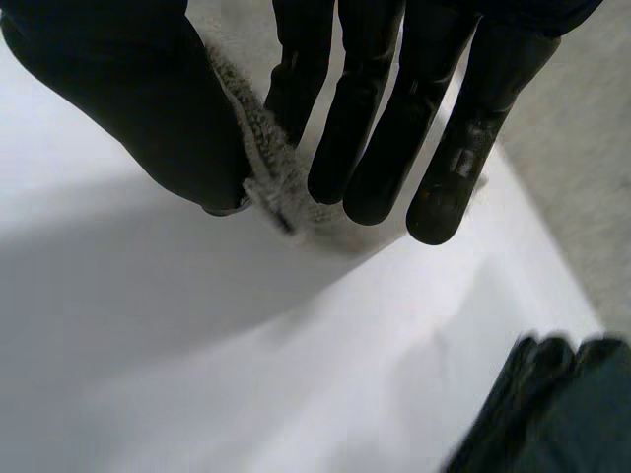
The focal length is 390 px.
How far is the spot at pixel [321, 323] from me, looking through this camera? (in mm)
Roughly 203 mm from the viewpoint.

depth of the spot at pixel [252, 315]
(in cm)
It's 17.9 cm away.

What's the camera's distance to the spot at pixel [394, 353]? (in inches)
About 9.1 in.

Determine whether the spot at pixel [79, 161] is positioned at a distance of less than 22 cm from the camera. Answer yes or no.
yes

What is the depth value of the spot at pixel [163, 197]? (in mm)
I'd estimate 174 mm.

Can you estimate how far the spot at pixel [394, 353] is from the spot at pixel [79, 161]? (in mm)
Around 190 mm, point to point.

